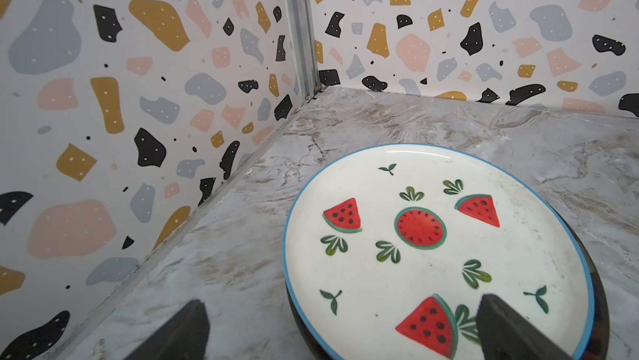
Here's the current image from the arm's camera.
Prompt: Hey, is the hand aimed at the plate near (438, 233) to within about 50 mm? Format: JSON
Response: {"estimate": false}

